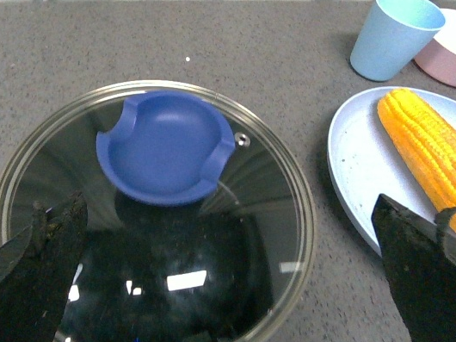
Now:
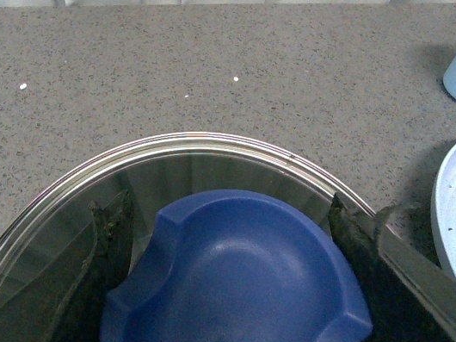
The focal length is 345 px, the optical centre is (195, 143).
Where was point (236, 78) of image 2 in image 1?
[187, 58]
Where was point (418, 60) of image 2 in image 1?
[333, 45]
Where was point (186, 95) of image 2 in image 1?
[147, 71]
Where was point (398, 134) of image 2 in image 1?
[313, 98]
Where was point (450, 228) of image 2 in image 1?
[343, 159]
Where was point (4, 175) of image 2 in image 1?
[3, 131]
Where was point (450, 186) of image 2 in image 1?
[345, 132]
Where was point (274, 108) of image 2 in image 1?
[217, 80]
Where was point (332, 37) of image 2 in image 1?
[266, 27]
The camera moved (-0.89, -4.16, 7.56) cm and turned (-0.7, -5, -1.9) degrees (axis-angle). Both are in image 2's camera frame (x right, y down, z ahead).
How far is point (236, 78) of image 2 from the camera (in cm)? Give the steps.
Same point in image 1: (187, 58)
Lens distortion: small
Without the rotation = (187, 58) rotated by (0.7, 5, 1.9) degrees = (220, 54)
Parallax in y = 54 - 78 = -24 px
Pixels from centre = 54 - 143 = -89 px
Depth = (focal length * move down - pixels from centre * move ahead) / parallax = (345 * (-4.16) - (-89) * 7.56) / (-24) = (-1435.2 - (-672.84)) / (-24) = -762.36 / (-24) = 31.8 cm
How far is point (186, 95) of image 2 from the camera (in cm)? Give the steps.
Same point in image 1: (147, 71)
Lens distortion: small
Without the rotation = (147, 71) rotated by (0.7, 5, 1.9) degrees = (180, 66)
Parallax in y = 66 - 95 = -29 px
Pixels from centre = 66 - 143 = -77 px
Depth = (focal length * move down - pixels from centre * move ahead) / parallax = (345 * (-4.16) - (-77) * 7.56) / (-29) = (-1435.2 - (-582.12)) / (-29) = -853.08 / (-29) = 29.4 cm
